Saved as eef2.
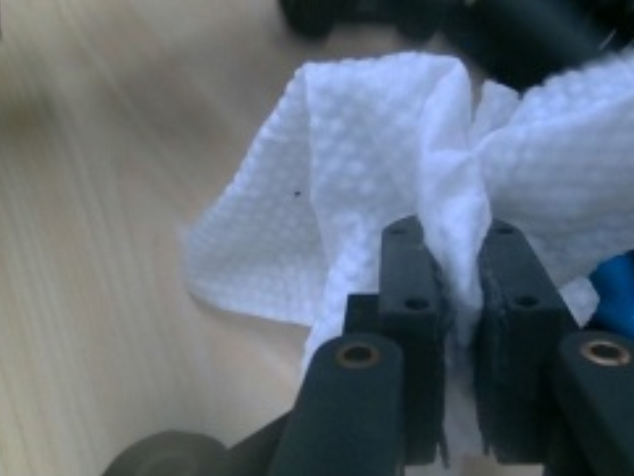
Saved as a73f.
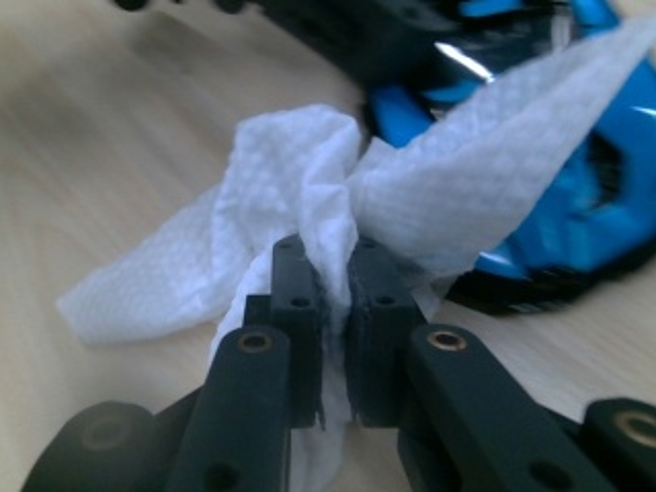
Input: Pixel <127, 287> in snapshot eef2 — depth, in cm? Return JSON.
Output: {"answer_cm": 17.9}
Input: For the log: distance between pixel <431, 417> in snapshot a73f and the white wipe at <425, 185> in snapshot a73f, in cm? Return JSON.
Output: {"answer_cm": 4.6}
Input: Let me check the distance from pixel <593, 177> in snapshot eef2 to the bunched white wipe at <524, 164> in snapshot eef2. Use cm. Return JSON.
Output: {"answer_cm": 1.2}
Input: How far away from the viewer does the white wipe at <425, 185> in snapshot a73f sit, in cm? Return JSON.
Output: {"answer_cm": 8.8}
